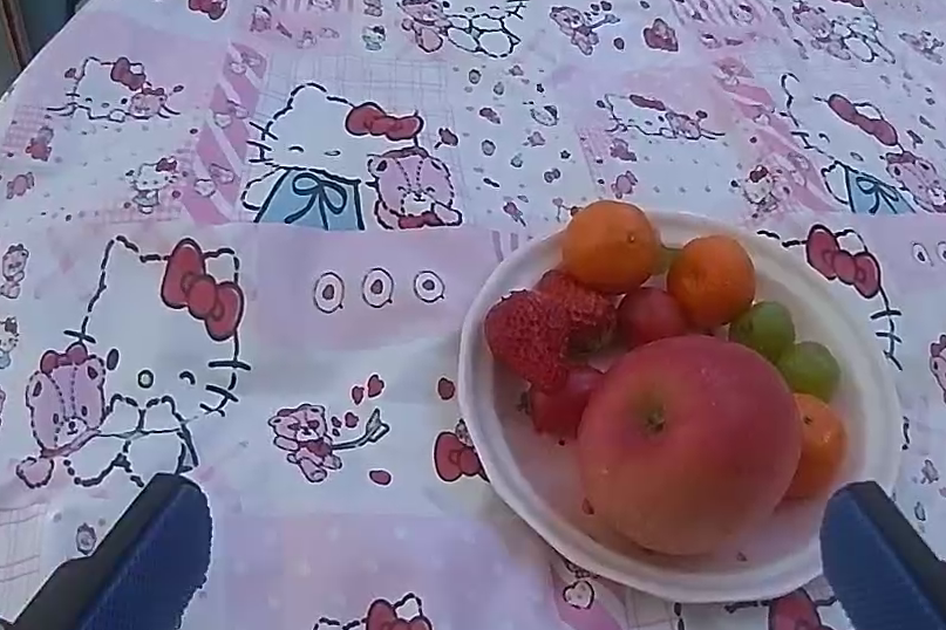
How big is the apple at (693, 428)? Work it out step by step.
Actual size ≈ 7.8 cm
Opposite edges: (653, 550), (723, 340)
Size in pixels = sqrt((723 - 653)^2 + (550 - 340)^2) = 221 px
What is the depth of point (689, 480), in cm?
22.2
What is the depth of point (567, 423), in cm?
28.9
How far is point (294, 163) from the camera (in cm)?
35.7
